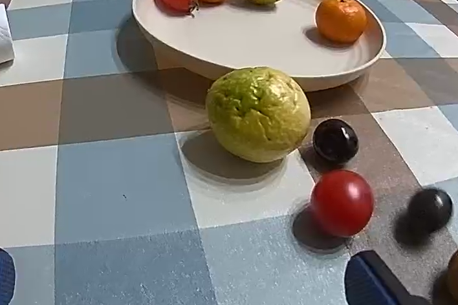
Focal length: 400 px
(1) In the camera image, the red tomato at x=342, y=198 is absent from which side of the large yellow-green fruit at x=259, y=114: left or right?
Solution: left
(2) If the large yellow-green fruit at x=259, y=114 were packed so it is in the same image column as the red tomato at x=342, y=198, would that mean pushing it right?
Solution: yes
